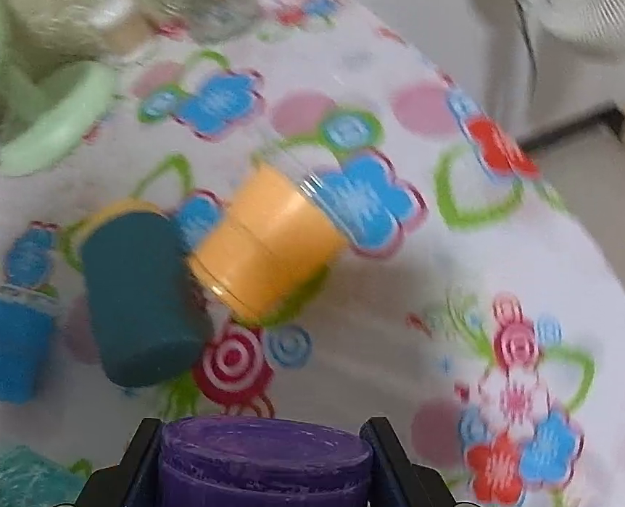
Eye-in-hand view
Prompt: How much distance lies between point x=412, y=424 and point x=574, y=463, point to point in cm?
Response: about 9.5 cm

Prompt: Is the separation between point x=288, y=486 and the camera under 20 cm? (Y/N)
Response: Y

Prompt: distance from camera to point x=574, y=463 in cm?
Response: about 18.8 cm

